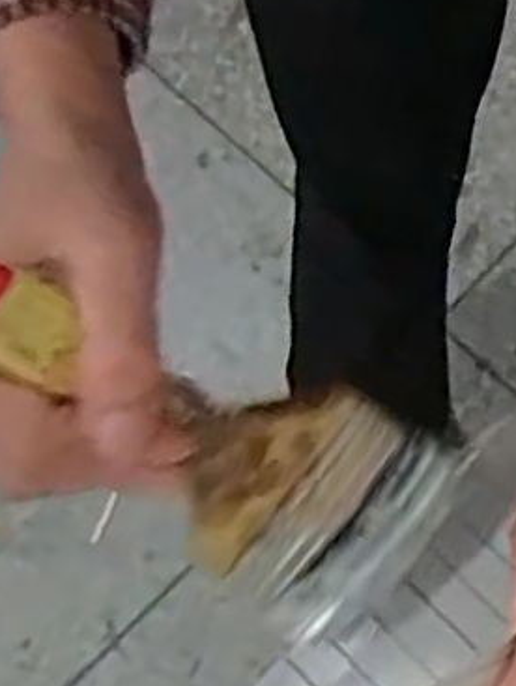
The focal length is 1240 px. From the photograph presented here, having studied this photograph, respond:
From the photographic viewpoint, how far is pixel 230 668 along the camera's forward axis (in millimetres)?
1182

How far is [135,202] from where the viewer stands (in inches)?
13.82

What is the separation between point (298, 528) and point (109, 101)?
5.62 inches

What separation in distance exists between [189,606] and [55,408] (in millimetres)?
911

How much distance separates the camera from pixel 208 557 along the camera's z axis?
386 millimetres

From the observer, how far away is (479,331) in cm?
126.6

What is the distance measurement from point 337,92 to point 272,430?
0.358 m

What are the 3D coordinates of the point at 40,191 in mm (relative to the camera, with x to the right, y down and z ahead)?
(-59, -42, 344)

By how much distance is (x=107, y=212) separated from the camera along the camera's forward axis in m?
0.340

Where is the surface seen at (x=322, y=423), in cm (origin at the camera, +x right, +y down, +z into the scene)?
(2.0, 2.4, 38.2)

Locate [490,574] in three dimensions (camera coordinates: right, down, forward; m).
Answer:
(0.084, 0.083, 0.451)

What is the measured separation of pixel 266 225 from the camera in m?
1.441

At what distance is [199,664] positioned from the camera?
1.193 metres

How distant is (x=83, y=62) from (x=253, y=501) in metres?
0.141

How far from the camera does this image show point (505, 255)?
128.2 centimetres

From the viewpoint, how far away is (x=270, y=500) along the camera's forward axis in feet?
1.261
